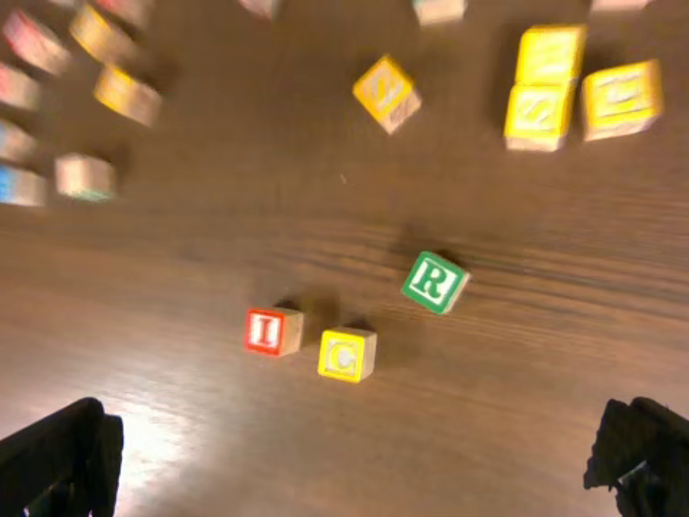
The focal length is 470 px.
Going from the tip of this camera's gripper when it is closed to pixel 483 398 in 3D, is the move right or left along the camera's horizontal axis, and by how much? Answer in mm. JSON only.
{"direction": "right", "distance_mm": 93}

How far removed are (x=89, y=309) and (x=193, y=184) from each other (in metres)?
0.164

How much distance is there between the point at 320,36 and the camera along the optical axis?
365 mm

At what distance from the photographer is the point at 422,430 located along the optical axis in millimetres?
321

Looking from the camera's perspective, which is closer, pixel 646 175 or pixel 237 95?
pixel 646 175

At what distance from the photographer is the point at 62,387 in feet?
1.470

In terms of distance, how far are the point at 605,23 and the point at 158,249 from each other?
1.239 feet

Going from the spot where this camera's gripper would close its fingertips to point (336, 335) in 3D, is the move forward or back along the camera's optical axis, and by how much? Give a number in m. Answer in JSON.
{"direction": "forward", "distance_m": 0.220}

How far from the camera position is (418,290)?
11.65 inches

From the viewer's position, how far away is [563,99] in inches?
10.67

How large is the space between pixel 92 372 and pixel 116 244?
0.123 m

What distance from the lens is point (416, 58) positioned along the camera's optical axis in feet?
1.102

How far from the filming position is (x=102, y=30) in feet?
1.336

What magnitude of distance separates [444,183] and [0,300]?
476 millimetres

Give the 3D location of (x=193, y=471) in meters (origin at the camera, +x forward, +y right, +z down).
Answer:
(0.388, -0.127, 0.179)

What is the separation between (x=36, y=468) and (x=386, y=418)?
284mm

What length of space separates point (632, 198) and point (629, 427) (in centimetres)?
24.2

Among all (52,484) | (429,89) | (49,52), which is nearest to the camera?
(52,484)

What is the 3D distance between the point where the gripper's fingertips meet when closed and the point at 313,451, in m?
0.278

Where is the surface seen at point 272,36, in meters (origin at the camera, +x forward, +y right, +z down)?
(0.381, -0.060, -0.183)

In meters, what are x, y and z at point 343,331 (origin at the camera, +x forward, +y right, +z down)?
(0.323, 0.000, 0.050)

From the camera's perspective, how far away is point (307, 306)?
1.169ft

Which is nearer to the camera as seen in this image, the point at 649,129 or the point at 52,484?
the point at 52,484

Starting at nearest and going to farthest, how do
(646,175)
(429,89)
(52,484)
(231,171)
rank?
(52,484) < (646,175) < (429,89) < (231,171)

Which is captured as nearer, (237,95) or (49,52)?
(237,95)

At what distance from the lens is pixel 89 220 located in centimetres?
44.5

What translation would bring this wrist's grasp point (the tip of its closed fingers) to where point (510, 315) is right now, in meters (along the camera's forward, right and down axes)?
(0.209, 0.109, 0.002)
